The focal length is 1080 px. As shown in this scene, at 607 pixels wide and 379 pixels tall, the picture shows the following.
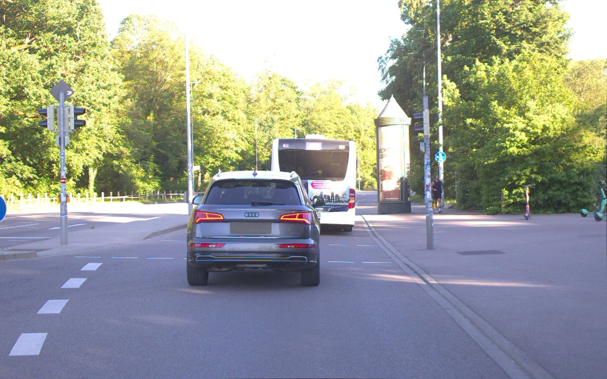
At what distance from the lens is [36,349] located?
928 cm

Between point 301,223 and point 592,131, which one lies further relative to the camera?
point 592,131

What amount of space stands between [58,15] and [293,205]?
217 feet

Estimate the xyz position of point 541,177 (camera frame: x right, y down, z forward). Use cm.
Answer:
(952, -32, 4294)

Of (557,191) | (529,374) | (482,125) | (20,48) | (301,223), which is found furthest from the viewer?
(20,48)

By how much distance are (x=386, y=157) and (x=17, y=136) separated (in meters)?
30.0

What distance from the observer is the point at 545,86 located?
4641cm

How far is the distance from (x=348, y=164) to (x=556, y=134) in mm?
14232

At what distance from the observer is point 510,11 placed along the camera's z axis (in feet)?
192

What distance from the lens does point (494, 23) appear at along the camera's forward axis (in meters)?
65.2

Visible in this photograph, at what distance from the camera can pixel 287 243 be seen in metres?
14.1

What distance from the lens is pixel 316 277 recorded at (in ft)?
48.4

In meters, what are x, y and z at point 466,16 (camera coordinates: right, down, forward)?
(9.71, -9.89, 63.76)

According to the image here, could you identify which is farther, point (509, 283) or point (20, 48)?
point (20, 48)

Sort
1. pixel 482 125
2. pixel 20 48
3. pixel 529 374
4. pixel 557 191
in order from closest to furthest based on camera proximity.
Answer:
1. pixel 529 374
2. pixel 557 191
3. pixel 482 125
4. pixel 20 48

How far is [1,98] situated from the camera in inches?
2812

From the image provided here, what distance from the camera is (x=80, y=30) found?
7908cm

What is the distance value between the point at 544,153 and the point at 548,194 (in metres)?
1.67

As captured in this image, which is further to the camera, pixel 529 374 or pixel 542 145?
pixel 542 145

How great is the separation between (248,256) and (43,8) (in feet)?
215

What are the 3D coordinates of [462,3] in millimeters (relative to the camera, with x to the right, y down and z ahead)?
(9619, -10866, 64846)

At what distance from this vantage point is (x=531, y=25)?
58.3 metres

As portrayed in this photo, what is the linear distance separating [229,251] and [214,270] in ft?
2.96
